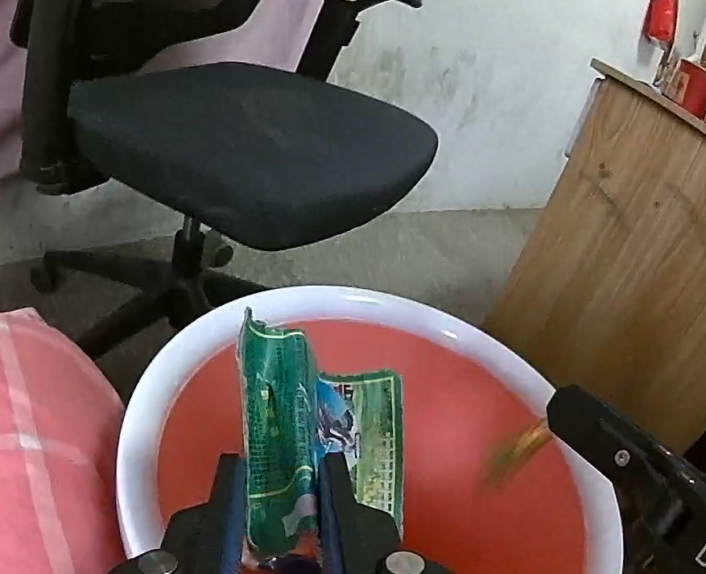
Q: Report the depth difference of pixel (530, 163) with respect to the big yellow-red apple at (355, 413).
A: not in view
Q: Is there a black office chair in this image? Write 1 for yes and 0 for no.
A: 1
